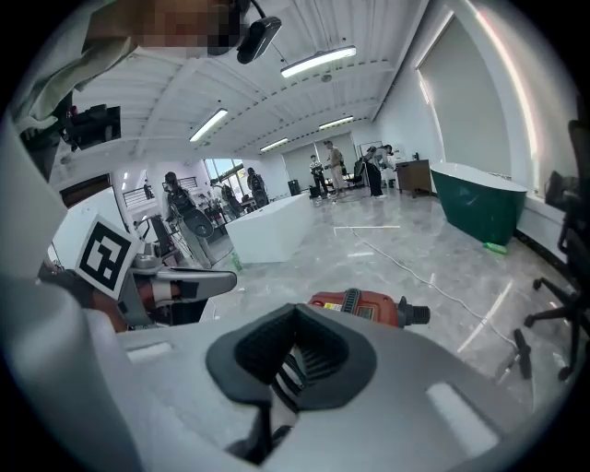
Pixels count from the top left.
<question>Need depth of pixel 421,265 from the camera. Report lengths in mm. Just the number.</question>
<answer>823</answer>
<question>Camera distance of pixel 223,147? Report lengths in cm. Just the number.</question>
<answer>398</answer>
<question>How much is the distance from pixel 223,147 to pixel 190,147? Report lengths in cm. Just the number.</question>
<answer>123</answer>
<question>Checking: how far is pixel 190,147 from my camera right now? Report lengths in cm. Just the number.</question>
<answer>299</answer>
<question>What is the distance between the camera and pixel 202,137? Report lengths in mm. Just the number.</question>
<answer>2888</answer>
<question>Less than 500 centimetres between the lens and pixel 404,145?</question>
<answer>yep</answer>
